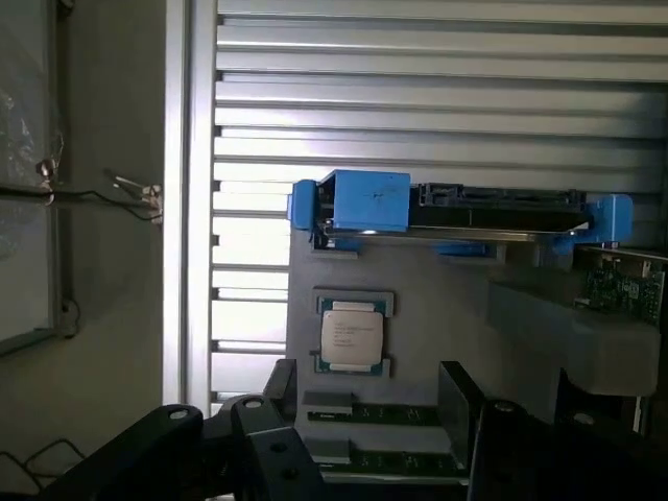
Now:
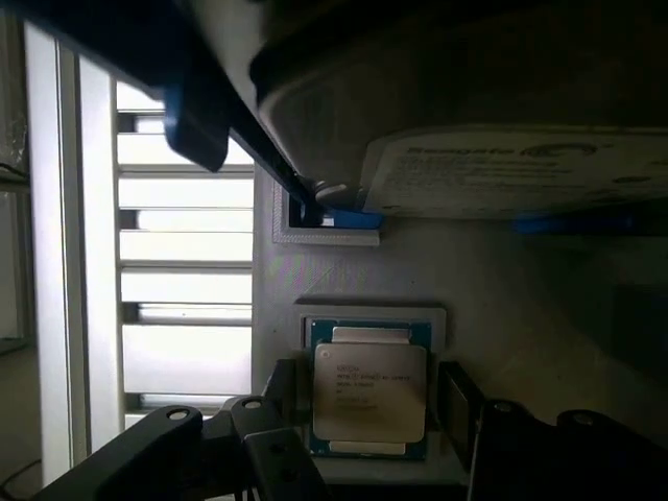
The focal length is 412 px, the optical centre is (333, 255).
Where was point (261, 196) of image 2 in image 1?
[294, 230]
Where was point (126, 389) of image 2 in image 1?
[213, 338]
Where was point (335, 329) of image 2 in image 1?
[334, 303]
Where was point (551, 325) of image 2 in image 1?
[453, 303]
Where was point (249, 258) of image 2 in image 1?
[287, 263]
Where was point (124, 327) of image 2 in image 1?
[213, 301]
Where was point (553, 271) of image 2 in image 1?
[454, 274]
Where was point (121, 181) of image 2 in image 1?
[214, 218]
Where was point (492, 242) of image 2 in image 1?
[421, 257]
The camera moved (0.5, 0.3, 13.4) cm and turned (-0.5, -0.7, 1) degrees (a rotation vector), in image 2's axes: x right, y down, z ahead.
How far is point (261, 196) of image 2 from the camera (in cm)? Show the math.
Same point in image 1: (294, 230)
Lens distortion: small
Without the rotation = (294, 230) rotated by (0.5, 0.7, -1) degrees = (299, 227)
Shift in x = 299 − 261 = 38 px
Pixels from centre = 299 − 333 = -34 px
Depth = (focal length × move right − pixels from centre × move ahead) ÷ shift = (412 × 0.5 − (-34) × 13.4) ÷ 38 = (206 − (-455.6)) ÷ 38 = 661.6 ÷ 38 = 17.4 cm
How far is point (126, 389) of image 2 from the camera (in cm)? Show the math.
Same point in image 1: (213, 338)
Lens distortion: small
Without the rotation = (213, 338) rotated by (0.5, 0.7, -1) degrees = (220, 336)
Shift in x = 220 − 126 = 94 px
Pixels from centre = 220 − 333 = -113 px
Depth = (focal length × move right − pixels from centre × move ahead) ÷ shift = (412 × 0.5 − (-113) × 13.4) ÷ 94 = (206 − (-1514.2)) ÷ 94 = 1720.2 ÷ 94 = 18.3 cm
